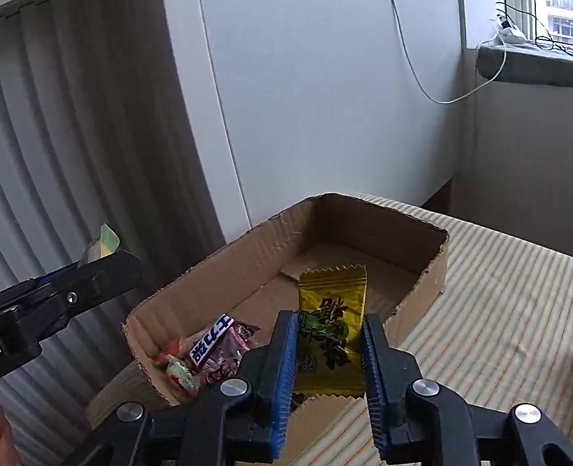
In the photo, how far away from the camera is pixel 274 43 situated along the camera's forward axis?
0.327m

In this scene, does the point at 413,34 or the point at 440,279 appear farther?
the point at 413,34

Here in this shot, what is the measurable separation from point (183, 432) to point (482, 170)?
0.850 metres

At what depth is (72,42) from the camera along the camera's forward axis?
0.288m

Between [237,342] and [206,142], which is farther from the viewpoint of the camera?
[206,142]

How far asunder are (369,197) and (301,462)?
36.5cm

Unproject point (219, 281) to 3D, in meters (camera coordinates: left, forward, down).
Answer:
(0.065, 0.323, 0.046)

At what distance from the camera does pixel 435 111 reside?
1.990ft

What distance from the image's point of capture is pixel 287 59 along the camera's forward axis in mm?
346

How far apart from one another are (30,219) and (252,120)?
29.3cm

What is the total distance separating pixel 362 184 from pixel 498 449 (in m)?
0.481

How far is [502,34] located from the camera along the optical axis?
2.315 feet

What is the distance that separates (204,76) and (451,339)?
319 millimetres

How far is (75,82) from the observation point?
310 mm

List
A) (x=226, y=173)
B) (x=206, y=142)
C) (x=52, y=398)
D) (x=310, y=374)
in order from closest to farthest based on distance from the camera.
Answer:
1. (x=310, y=374)
2. (x=206, y=142)
3. (x=226, y=173)
4. (x=52, y=398)

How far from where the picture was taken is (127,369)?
0.305m

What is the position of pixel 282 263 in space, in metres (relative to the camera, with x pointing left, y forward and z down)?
(0.004, 0.369, 0.033)

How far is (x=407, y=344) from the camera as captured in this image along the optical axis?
0.263 m

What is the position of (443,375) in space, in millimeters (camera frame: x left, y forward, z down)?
(-119, 228, 112)

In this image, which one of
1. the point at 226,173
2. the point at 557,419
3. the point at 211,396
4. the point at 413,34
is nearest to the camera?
the point at 211,396

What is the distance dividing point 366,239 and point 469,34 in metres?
0.614

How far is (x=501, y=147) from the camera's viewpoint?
0.656 meters

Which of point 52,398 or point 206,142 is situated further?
point 52,398
